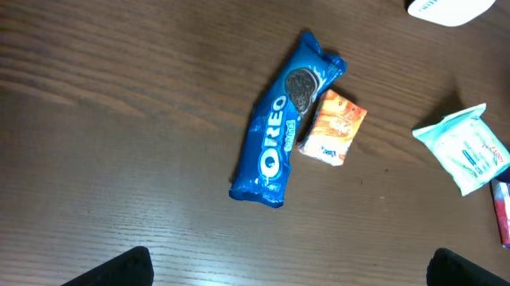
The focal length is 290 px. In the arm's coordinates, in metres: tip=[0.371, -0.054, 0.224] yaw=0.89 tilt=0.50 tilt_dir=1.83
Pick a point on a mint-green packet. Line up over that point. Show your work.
Mint-green packet: at (460, 139)
Going straight down, the gripper lands at: (221, 180)
Error right in the picture ≈ 0.285 m
Error up in the picture ≈ 0.048 m
Picture right, in the arm's axes = (cos(yaw), sin(yaw)) = (cos(0.89), sin(0.89)) = (0.629, 0.777)
Picture up, in the arm's axes = (-sin(yaw), cos(yaw)) = (-0.777, 0.629)
Move = error right × picture right + error up × picture up = 0.285 × (0.629, 0.777) + 0.048 × (-0.777, 0.629) = (0.142, 0.252) m
Goal = tip + move = (0.371, -0.054) + (0.142, 0.252) = (0.513, 0.198) m
Length of the move = √(0.142² + 0.252²) = 0.289 m
Lined up before the move (within 0.02 m)? 0.289 ≥ 0.02, so no
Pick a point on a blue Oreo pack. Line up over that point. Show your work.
Blue Oreo pack: at (313, 70)
Going straight down, the gripper lands at: (221, 180)
Error right in the picture ≈ 0.091 m
Error up in the picture ≈ 0.118 m
Picture right, in the arm's axes = (cos(yaw), sin(yaw)) = (cos(0.89), sin(0.89)) = (0.629, 0.777)
Picture up, in the arm's axes = (-sin(yaw), cos(yaw)) = (-0.777, 0.629)
Move = error right × picture right + error up × picture up = 0.091 × (0.629, 0.777) + 0.118 × (-0.777, 0.629) = (-0.034, 0.145) m
Goal = tip + move = (0.371, -0.054) + (-0.034, 0.145) = (0.337, 0.091) m
Length of the move = √((-0.034)² + 0.145²) = 0.149 m
Lined up before the move (within 0.02 m)? 0.149 ≥ 0.02, so no
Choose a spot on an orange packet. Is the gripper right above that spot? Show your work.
Orange packet: at (325, 146)
Going straight down, the gripper lands at: (221, 180)
Error right in the picture ≈ 0.107 m
Error up in the picture ≈ 0.039 m
Picture right, in the arm's axes = (cos(yaw), sin(yaw)) = (cos(0.89), sin(0.89)) = (0.629, 0.777)
Picture up, in the arm's axes = (-sin(yaw), cos(yaw)) = (-0.777, 0.629)
Move = error right × picture right + error up × picture up = 0.107 × (0.629, 0.777) + 0.039 × (-0.777, 0.629) = (0.037, 0.108) m
Goal = tip + move = (0.371, -0.054) + (0.037, 0.108) = (0.408, 0.054) m
Length of the move = √(0.037² + 0.108²) = 0.114 m
Lined up (within 0.02 m)? 0.114 ≥ 0.02, so no
